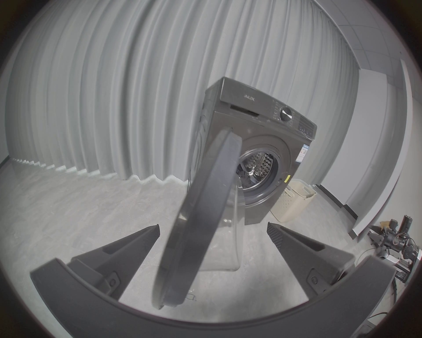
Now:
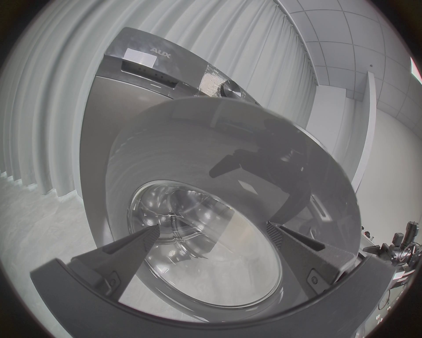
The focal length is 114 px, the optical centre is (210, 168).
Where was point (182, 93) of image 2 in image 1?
[261, 120]
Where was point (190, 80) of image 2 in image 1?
[264, 112]
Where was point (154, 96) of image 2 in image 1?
[247, 123]
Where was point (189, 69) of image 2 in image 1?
[264, 106]
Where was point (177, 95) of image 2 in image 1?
[258, 121]
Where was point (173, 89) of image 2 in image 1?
[256, 118]
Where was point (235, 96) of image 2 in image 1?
[288, 119]
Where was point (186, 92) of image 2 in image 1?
[263, 119]
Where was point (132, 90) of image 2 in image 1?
[236, 120]
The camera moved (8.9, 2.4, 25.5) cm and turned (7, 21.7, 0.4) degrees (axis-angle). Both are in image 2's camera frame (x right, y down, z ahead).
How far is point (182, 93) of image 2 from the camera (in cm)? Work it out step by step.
Same point in image 1: (261, 120)
Lens distortion: too large to triangulate
Depth ~ 21.1 cm
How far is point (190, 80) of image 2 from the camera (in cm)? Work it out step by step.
Same point in image 1: (264, 112)
Lens distortion: too large to triangulate
Depth ~ 20.1 cm
